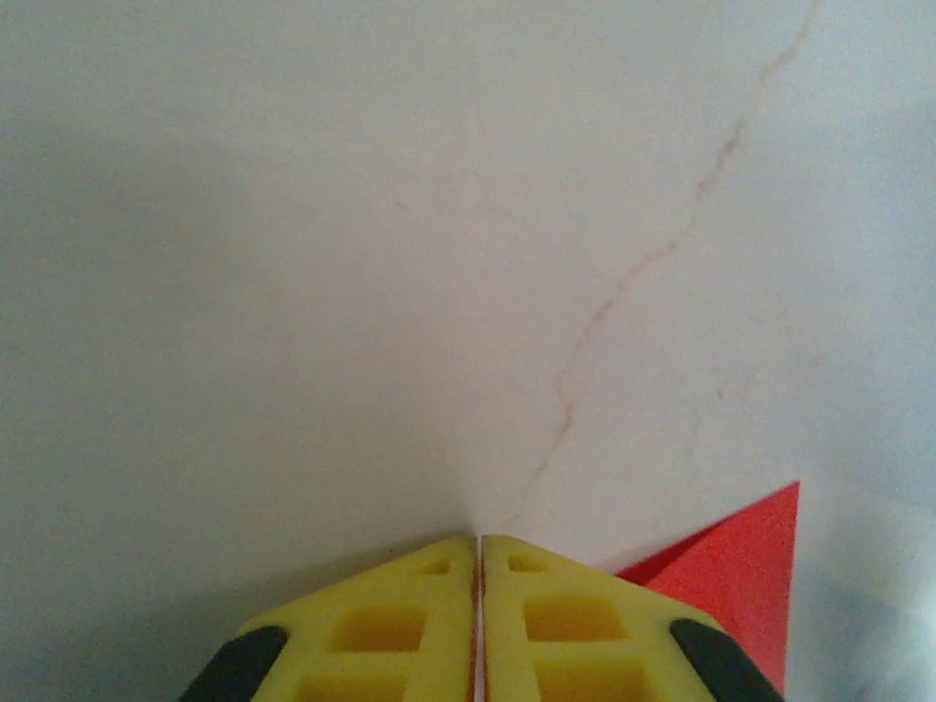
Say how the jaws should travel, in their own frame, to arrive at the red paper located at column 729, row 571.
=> 61 mm to the right / 35 mm down / 32 mm forward
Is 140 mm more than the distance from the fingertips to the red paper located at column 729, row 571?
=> Yep
